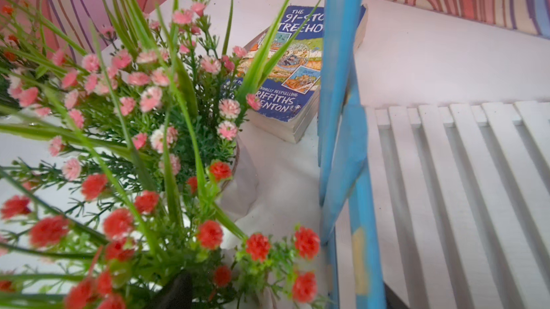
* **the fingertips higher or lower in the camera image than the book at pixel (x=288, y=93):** lower
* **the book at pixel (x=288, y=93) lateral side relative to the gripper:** right
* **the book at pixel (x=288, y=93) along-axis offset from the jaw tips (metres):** 0.201
